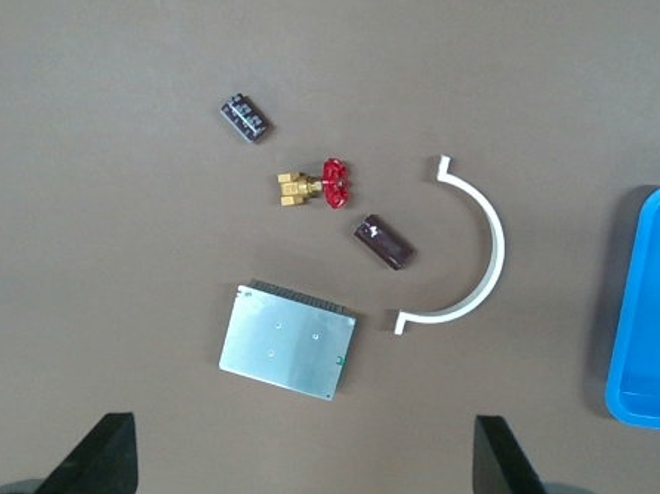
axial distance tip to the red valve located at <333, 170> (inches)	16.9
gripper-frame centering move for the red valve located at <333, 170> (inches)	right 0.1 / up 3.3
